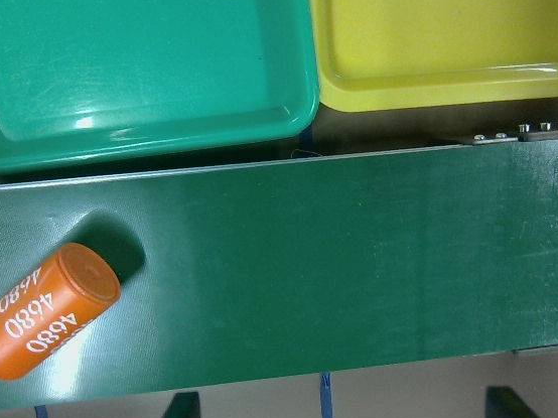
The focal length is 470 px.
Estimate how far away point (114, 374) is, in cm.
31.8
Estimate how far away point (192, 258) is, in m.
0.304
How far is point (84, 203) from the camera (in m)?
0.289
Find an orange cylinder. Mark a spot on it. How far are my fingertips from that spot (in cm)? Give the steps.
Where the fingertips would meet: at (339, 399), depth ≈ 16.0 cm
Orange cylinder: at (74, 286), depth ≈ 26.4 cm
Forward = object depth − fingertip depth = 26.4 − 16.0 = 10.4 cm
Right of the fingertips ≈ -14.2 cm
Down from the fingertips ≈ -2.6 cm
Distance = √(forward² + right² + down²) = √(10.4² + (-14.2)² + (-2.6)²) = 17.8 cm
